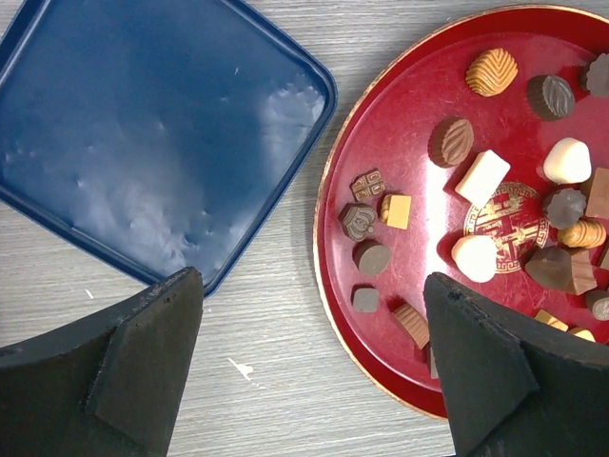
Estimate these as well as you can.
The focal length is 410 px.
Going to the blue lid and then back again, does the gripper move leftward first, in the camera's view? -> Yes
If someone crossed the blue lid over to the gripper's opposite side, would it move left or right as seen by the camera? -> Right
